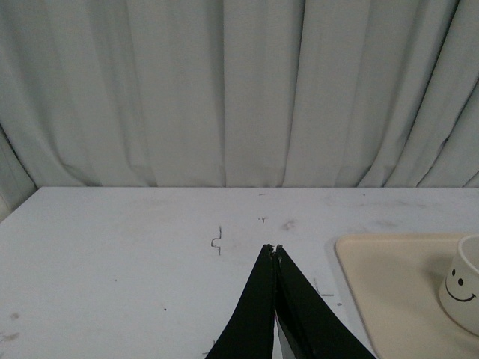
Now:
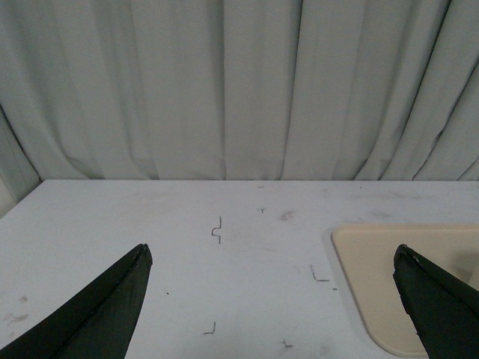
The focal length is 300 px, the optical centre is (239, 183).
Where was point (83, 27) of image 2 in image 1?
[78, 31]
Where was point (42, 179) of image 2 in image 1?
[37, 187]
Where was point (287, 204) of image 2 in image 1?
[288, 212]
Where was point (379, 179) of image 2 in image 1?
[382, 186]
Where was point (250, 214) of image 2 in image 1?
[251, 223]
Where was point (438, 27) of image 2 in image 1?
[446, 30]
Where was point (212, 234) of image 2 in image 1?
[212, 245]
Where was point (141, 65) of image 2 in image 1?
[137, 70]
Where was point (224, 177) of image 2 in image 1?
[225, 184]
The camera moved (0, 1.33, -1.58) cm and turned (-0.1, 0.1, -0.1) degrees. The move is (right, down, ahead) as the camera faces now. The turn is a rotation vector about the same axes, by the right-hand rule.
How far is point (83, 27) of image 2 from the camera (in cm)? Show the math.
Match in image 1: (78, 31)
Lens distortion: small
With the camera's turn undone = (78, 31) rotated by (0.1, -0.1, 0.1) degrees = (77, 30)
Parallax in x = 77 − 83 = -6 px, too small to triangulate
Depth ≈ 44.9 cm
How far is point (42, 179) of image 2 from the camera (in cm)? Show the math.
Match in image 1: (37, 187)
Lens distortion: small
With the camera's turn undone = (37, 187) rotated by (0.1, -0.1, 0.1) degrees = (36, 186)
Parallax in y = 186 − 179 = 7 px, too small to triangulate
Depth ≈ 64.1 cm
